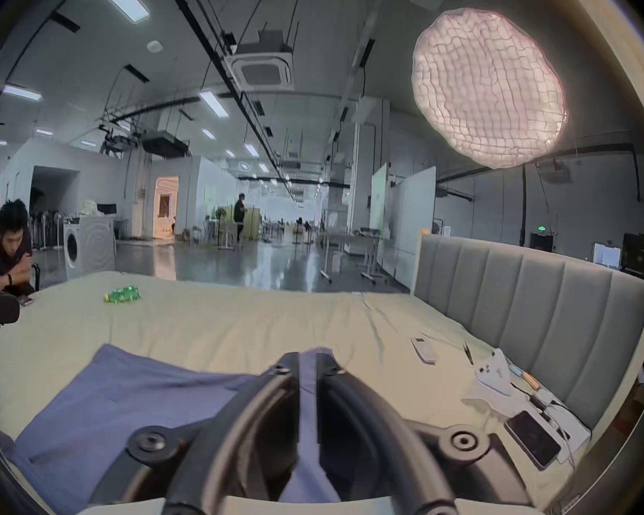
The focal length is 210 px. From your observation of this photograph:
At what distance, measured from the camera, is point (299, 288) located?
2.877m

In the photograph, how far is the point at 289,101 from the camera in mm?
5568

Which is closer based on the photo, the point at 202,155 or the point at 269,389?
the point at 269,389

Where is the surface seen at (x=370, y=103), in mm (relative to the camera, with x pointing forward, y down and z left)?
(3536, -3093, -1007)

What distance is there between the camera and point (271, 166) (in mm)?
7222

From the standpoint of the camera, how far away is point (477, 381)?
1.319ft

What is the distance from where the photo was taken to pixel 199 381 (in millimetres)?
348

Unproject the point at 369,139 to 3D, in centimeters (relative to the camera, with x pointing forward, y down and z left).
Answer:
(565.6, -349.7, -143.7)

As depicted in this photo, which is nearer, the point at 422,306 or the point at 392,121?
the point at 422,306

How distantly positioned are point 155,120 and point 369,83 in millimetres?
6775

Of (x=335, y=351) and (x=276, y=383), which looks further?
(x=335, y=351)

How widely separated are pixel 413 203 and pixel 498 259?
2756mm

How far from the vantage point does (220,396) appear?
326 mm

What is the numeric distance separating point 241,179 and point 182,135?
8.985 feet

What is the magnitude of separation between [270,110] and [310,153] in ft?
7.085

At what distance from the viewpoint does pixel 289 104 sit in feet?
18.564

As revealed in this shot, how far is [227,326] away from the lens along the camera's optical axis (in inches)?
24.26

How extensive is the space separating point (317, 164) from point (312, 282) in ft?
18.651

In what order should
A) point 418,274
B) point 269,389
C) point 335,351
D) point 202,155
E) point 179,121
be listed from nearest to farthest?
point 269,389, point 335,351, point 418,274, point 179,121, point 202,155

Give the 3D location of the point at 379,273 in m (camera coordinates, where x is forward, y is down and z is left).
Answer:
(4.048, 0.301, -1.118)

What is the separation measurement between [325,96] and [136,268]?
6493 mm

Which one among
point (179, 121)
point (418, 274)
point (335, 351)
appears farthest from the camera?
point (179, 121)

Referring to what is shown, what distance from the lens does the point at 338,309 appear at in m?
0.873
